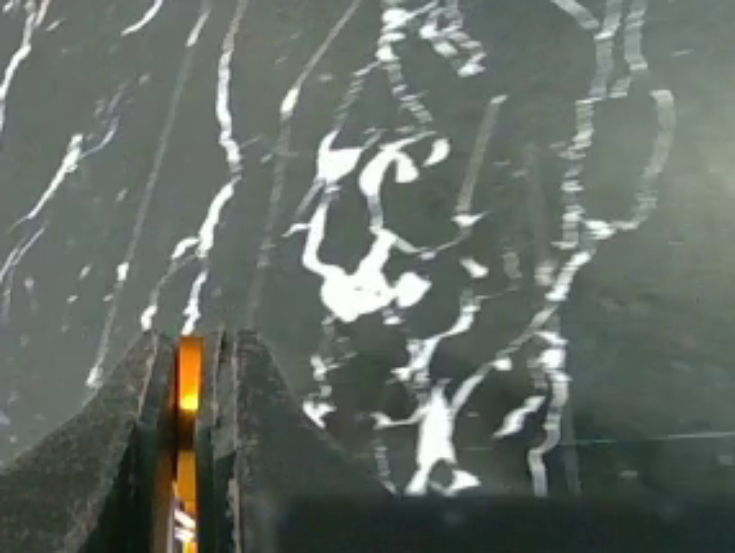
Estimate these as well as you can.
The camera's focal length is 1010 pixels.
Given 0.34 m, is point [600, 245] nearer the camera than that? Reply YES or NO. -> YES
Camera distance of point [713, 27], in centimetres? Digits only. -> 20.2
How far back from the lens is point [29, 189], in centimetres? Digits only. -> 27.1
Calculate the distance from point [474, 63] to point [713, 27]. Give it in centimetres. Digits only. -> 4.8
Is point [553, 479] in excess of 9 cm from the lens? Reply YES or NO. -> YES
